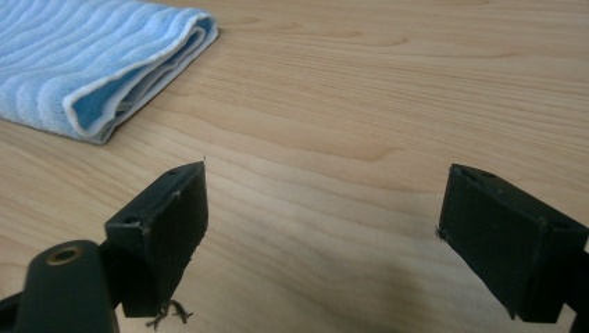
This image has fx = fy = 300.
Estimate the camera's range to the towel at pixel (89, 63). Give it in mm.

200 mm

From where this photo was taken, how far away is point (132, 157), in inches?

6.7 in

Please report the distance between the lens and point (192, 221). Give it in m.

0.087 m

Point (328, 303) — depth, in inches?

4.6 in

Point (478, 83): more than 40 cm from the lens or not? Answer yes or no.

no

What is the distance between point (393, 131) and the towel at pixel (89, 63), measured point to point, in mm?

200 mm

